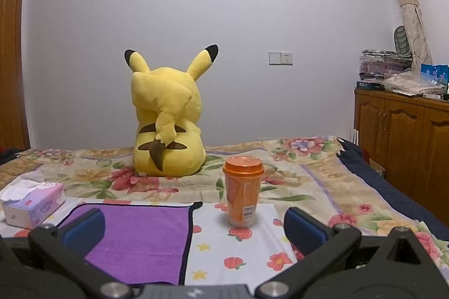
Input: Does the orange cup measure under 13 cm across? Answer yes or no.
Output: yes
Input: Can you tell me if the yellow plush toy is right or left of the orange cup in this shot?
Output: left
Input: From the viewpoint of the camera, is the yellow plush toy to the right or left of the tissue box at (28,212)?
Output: right
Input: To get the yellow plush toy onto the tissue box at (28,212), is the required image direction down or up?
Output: down
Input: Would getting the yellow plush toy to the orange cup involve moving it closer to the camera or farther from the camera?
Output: closer
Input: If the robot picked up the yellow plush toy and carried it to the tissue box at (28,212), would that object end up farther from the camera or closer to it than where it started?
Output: closer
